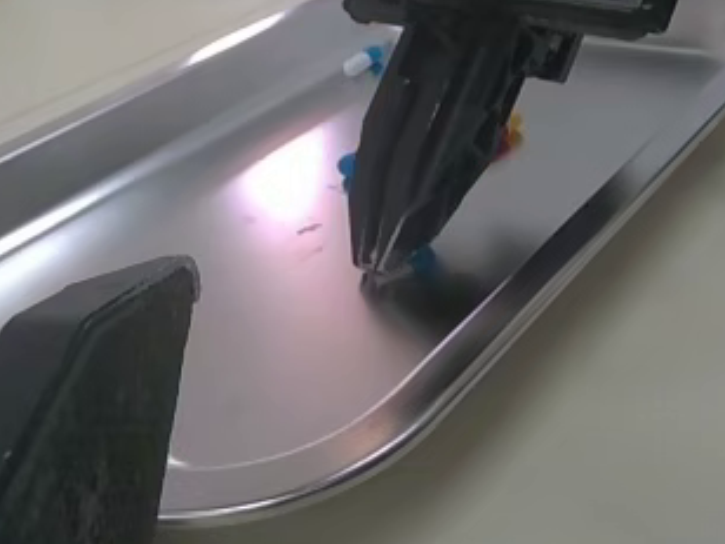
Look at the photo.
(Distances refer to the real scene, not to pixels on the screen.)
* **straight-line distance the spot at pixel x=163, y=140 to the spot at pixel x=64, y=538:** 28.7 centimeters
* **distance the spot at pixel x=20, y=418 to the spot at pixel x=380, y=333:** 16.0 centimeters
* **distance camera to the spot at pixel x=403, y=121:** 23.4 centimeters
